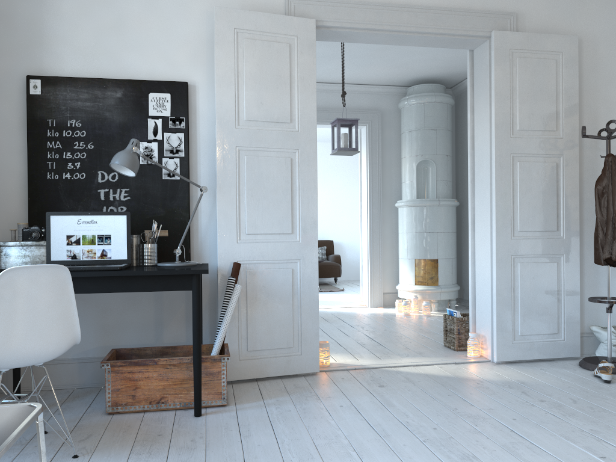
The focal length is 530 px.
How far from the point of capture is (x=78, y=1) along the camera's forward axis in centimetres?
331

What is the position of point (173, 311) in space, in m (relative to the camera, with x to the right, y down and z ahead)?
(-0.86, 0.46, 3.43)

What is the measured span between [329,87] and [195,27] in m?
3.38

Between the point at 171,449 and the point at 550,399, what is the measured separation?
205cm

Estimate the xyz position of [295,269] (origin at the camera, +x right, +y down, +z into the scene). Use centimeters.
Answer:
(-8, 19, 348)

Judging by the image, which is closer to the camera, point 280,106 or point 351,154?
point 280,106

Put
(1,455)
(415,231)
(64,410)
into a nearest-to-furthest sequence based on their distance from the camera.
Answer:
(1,455) < (64,410) < (415,231)

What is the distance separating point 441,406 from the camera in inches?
113

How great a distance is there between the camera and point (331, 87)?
663cm

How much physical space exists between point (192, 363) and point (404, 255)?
161 inches

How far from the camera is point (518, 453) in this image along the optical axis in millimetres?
2249

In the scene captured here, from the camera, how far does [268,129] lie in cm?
341

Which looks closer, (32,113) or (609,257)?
(32,113)

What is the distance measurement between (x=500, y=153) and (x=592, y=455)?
215 cm

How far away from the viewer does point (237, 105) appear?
3.34 meters

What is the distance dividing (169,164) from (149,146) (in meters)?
0.17

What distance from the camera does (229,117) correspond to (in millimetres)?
3322

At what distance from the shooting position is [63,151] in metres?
3.24

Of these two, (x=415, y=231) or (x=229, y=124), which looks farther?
(x=415, y=231)

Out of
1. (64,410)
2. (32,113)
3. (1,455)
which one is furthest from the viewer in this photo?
(32,113)

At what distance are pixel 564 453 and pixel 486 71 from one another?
268 cm

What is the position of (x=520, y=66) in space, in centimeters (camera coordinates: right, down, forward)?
(150, -123, 377)

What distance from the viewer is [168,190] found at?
336 centimetres
